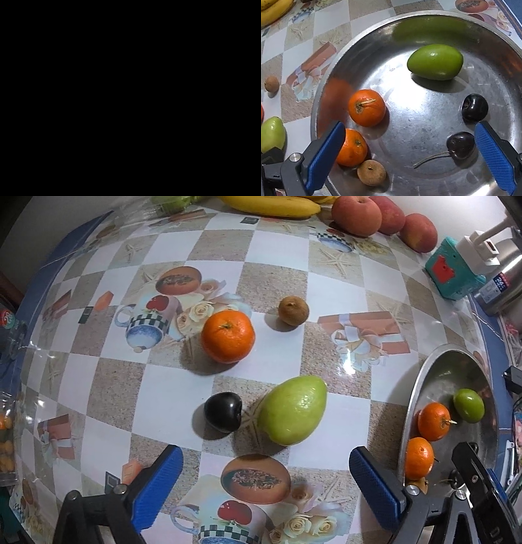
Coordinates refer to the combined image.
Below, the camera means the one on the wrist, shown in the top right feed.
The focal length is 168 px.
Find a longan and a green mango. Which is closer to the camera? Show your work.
Longan: at (371, 172), depth ≈ 12.9 cm
Green mango: at (435, 66), depth ≈ 15.6 cm
Depths: 12.9 < 15.6
Answer: longan
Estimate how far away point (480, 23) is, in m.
0.165
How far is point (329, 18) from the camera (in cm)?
23.8
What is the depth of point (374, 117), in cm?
14.7
